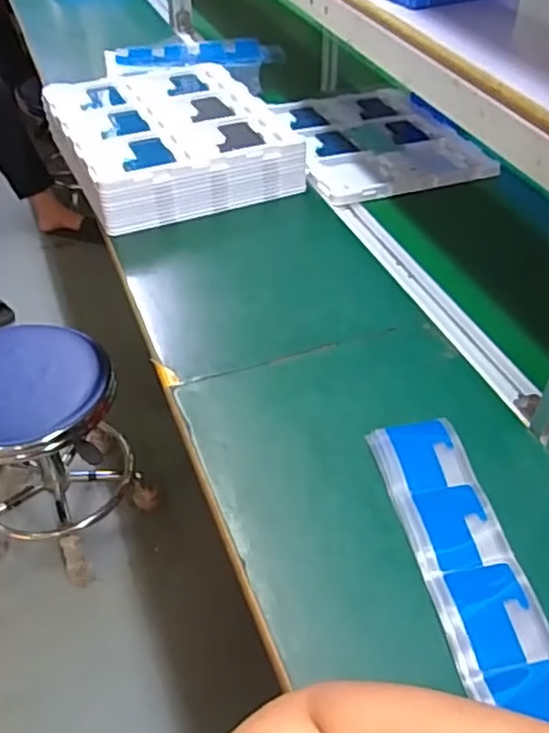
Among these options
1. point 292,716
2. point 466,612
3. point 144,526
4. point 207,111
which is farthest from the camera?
point 144,526

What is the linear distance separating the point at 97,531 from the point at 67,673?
283mm

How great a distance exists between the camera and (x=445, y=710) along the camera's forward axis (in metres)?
0.29

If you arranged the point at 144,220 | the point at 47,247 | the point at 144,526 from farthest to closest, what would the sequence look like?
the point at 47,247 > the point at 144,526 > the point at 144,220

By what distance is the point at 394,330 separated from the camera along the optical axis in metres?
0.67

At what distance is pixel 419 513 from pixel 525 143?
33.0 centimetres

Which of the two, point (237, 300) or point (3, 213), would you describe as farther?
point (3, 213)

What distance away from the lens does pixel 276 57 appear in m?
1.11

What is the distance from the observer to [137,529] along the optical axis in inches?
51.58

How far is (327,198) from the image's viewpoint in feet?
2.85

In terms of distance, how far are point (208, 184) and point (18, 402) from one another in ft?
1.75

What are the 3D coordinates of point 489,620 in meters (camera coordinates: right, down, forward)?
(0.156, 0.183, 0.437)

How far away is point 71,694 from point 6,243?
1447mm

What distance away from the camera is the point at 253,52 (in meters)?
1.11

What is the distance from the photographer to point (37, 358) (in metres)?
1.15

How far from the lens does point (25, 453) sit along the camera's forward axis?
1103mm

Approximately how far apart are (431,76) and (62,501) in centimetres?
100.3

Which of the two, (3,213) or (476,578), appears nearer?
(476,578)

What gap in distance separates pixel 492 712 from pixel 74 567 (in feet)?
3.47

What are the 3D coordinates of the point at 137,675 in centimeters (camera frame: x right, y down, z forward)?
(-25.0, 56.2, 111.9)

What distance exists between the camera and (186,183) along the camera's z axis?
2.655 ft

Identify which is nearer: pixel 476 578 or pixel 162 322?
pixel 476 578

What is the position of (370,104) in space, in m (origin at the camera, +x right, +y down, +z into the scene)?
(0.163, -0.437, 1.092)
